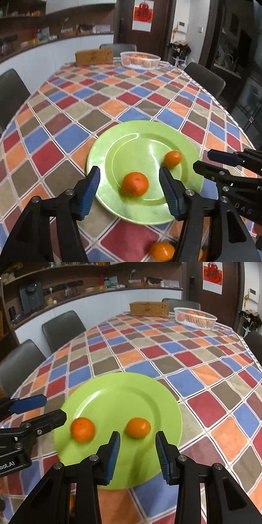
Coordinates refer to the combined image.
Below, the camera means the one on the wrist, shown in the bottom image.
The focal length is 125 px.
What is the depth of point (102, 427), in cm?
20.1
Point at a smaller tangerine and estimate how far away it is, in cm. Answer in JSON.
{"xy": [138, 428], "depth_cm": 17.1}
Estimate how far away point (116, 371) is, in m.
0.299
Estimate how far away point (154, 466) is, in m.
0.144
